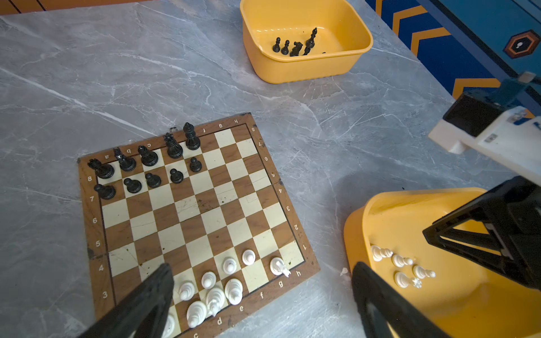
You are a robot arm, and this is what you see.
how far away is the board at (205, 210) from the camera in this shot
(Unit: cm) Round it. Roughly 24 cm from the viewpoint.
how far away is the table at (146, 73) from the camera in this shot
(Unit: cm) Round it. Roughly 33 cm from the viewpoint.
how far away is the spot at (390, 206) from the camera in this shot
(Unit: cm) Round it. Roughly 29 cm from the viewpoint.
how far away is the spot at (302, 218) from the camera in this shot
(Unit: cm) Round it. Roughly 28 cm from the viewpoint.
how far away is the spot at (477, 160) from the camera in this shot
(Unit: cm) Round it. Roughly 39 cm from the viewpoint.
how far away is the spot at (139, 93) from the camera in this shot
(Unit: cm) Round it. Roughly 31 cm from the viewpoint.
